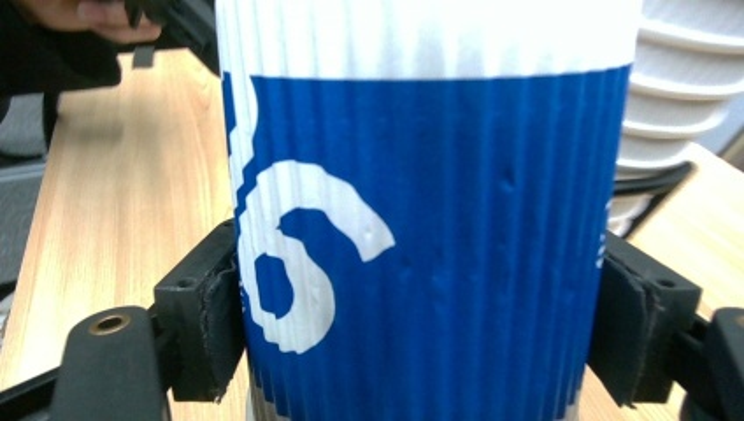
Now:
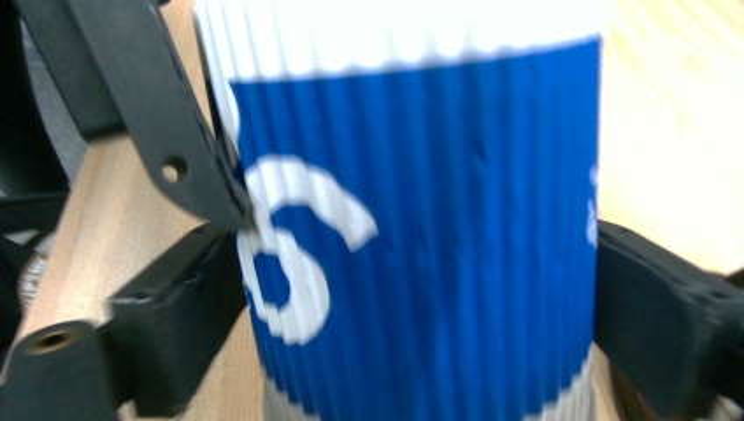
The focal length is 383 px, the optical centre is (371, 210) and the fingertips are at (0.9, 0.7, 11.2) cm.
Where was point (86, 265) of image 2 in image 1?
[46, 295]
